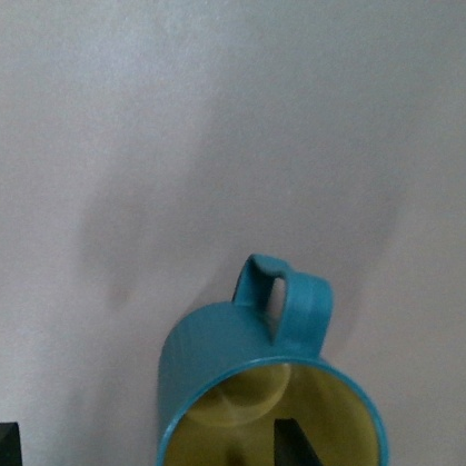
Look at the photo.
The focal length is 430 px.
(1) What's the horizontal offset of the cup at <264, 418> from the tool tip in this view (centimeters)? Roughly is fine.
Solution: 6 cm right, approximately.
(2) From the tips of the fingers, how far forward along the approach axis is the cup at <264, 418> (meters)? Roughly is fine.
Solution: The cup at <264, 418>: 0.05 m.
